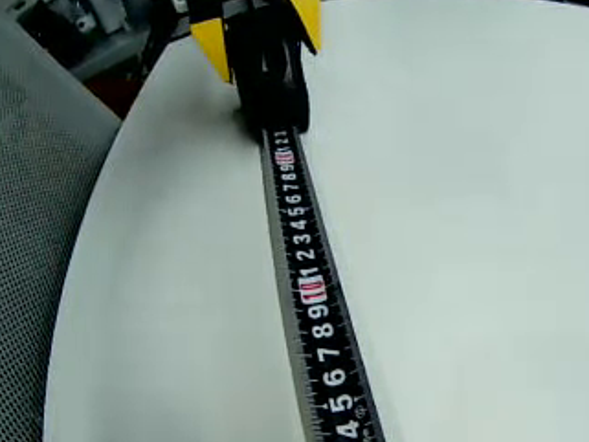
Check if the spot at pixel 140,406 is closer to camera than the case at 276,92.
Yes.
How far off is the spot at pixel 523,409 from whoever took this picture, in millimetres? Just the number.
116
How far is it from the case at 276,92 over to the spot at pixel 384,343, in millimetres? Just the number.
170
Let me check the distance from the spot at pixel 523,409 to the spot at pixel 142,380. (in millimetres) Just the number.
166
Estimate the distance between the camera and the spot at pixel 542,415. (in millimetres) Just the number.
112
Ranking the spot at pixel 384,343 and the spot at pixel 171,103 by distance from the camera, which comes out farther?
spot at pixel 171,103
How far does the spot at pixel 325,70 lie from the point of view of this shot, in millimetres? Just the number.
347
